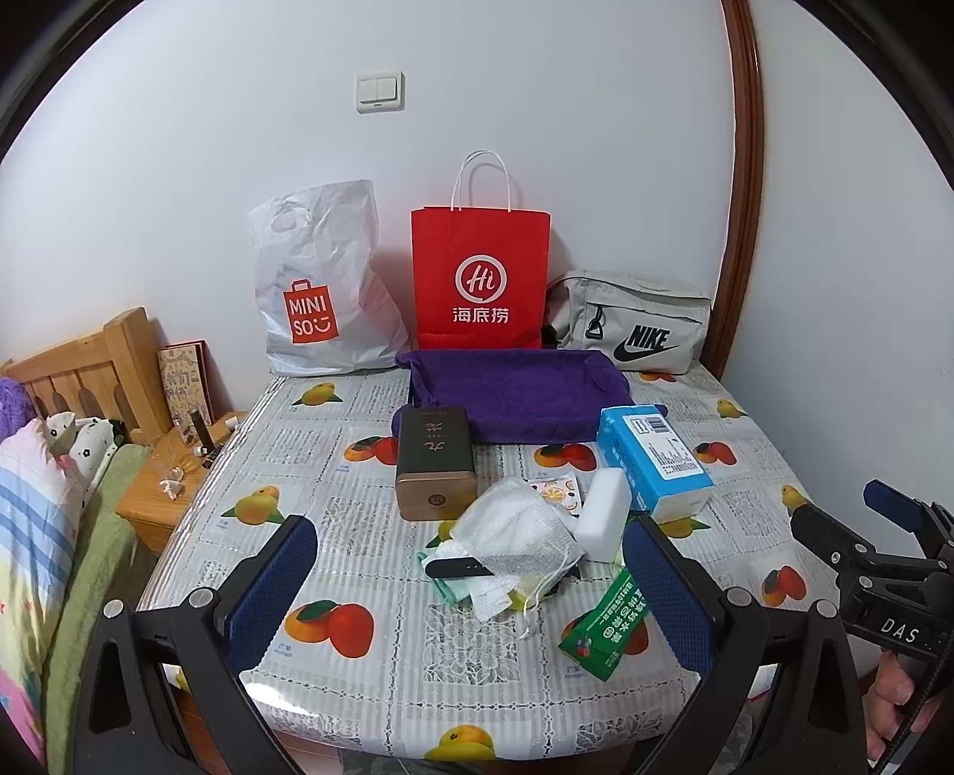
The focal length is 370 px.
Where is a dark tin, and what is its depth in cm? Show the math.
Position in the image: (435, 465)
Opposite edges: (396, 463), (474, 463)
Size in pixels = 474 - 396 = 78 px
Real size ~ 7.8 cm
Distance from the camera = focal length * real size / size in pixels = 370 * 7.8 / 78 = 37.0 cm
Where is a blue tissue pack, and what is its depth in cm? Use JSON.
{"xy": [653, 459], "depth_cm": 37.6}
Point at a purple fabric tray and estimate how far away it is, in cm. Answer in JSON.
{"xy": [519, 396], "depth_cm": 56.9}
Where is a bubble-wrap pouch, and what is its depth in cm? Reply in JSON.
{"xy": [516, 524], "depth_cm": 31.8}
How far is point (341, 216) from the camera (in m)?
0.450
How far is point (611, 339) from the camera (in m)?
0.626
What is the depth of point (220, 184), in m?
0.520
